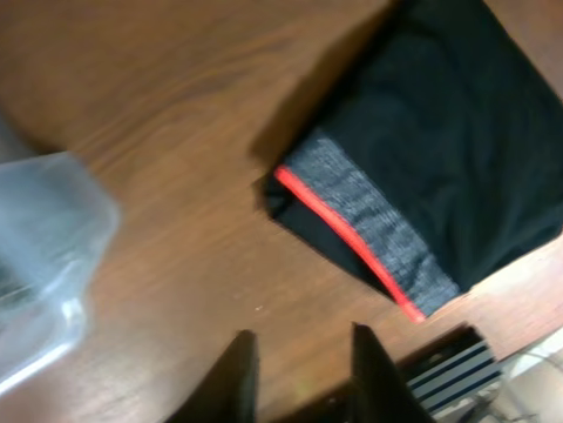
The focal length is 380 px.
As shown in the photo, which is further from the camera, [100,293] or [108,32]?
[100,293]

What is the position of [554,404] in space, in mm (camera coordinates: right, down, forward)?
(309, 219, 422)

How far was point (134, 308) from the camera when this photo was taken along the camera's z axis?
13.36 inches

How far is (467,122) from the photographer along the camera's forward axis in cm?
27.8

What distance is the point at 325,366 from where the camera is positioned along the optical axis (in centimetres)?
37.9

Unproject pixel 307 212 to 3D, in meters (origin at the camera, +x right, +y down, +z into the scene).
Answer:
(0.021, 0.000, 0.300)

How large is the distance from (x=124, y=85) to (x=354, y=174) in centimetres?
17.9

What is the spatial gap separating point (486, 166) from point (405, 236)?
0.266 feet

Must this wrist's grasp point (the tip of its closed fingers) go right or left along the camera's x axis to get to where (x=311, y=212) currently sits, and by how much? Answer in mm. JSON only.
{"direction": "right", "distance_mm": 22}

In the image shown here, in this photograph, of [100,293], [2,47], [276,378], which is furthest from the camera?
[276,378]

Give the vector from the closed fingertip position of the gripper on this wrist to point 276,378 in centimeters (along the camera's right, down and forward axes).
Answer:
(-0.7, 13.2, 28.5)

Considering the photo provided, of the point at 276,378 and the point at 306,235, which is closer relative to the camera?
the point at 306,235

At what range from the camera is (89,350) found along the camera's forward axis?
351mm

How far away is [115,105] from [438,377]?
1.246 ft

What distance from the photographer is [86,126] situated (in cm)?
28.3

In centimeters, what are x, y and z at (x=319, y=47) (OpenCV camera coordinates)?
(2.8, -12.0, 27.7)

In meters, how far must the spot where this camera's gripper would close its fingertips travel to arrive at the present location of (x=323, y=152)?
0.19

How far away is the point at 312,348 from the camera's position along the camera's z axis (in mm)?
370

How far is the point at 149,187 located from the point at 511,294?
0.35m

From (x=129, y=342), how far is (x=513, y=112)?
0.38 meters

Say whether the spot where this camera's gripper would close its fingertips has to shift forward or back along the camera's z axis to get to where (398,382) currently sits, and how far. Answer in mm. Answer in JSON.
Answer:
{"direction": "back", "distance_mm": 29}

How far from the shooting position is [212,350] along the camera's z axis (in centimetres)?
36.1

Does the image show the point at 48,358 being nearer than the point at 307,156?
Yes

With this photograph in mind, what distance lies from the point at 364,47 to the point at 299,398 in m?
0.34

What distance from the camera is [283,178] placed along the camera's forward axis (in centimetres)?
27.6

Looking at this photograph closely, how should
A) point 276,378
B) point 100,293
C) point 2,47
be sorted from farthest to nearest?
point 276,378, point 100,293, point 2,47

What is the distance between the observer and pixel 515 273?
0.36m
